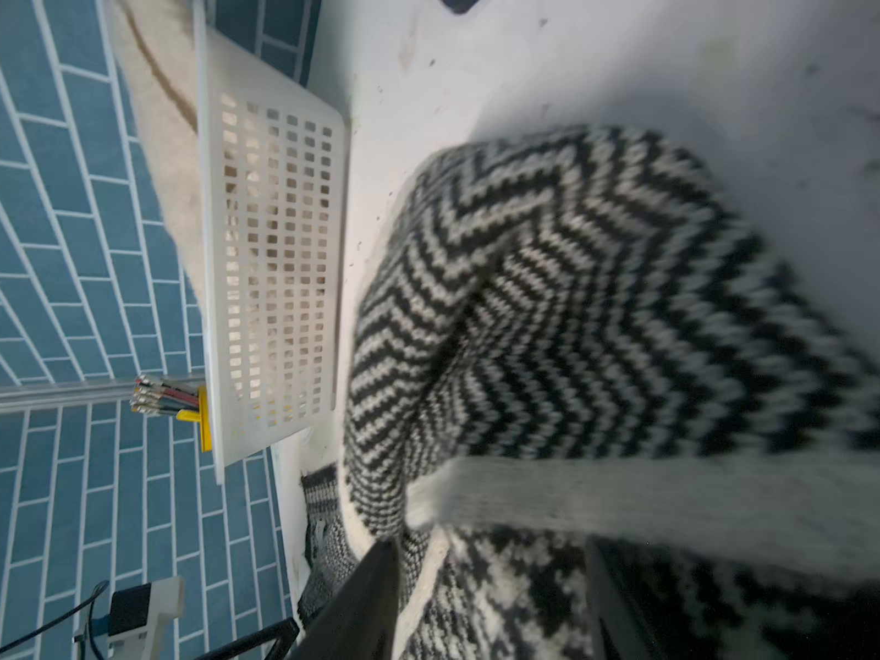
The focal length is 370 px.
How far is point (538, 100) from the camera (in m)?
0.150
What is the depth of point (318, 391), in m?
0.373
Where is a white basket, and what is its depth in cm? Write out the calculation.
Position in the image: (269, 131)
Edge pixels: (205, 242), (341, 238)
Apparent size = sqrt((341 - 205)^2 + (242 - 238)^2) = 136 px
Real size: about 10.3 cm
Distance from the camera = focal length * real size / apparent size = 370 * 10.3 / 136 = 28.0 cm
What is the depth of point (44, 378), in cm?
69.2
